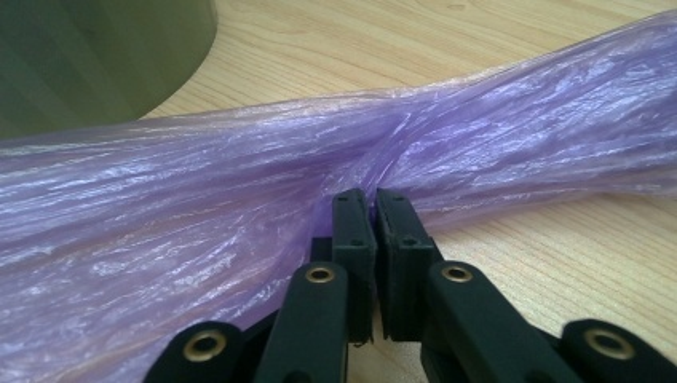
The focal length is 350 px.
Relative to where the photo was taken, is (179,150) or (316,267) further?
(179,150)

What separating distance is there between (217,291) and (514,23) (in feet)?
0.62

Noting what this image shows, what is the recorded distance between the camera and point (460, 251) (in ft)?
0.36

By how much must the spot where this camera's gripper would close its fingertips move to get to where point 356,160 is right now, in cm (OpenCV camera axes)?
(-0.2, -2.0, 0.9)

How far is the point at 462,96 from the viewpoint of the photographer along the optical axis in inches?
5.40

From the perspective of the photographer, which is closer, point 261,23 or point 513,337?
point 513,337

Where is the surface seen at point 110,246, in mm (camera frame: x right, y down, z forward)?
(-65, 15, 99)

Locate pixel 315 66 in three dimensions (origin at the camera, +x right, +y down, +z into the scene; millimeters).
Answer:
(-10, -59, 162)

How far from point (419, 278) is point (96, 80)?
0.13m

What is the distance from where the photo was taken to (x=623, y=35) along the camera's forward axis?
15.5 centimetres

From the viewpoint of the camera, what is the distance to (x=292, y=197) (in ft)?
0.37

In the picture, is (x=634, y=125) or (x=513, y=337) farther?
(x=634, y=125)

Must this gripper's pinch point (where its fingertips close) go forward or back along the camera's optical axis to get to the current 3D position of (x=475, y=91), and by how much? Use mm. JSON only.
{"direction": "forward", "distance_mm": 26}

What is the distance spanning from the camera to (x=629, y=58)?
5.73 inches

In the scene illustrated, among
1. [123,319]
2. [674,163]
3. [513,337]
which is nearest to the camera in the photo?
[513,337]

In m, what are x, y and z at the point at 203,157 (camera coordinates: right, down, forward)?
(-0.045, -0.012, 0.116)

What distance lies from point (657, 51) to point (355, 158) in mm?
140

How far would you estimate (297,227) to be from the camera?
10.3cm

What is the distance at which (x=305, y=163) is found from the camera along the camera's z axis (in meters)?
0.12

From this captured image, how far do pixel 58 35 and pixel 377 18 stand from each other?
13.8cm

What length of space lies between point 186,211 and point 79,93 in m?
0.06

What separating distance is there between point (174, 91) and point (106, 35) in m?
0.04

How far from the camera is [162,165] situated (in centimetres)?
11.3

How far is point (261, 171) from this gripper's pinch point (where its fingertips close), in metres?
0.04

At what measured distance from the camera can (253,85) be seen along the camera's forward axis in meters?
0.15

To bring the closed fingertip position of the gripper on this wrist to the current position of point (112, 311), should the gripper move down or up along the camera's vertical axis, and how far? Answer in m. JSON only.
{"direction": "down", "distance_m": 0.022}

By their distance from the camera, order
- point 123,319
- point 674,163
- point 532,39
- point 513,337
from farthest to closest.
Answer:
point 532,39, point 674,163, point 123,319, point 513,337
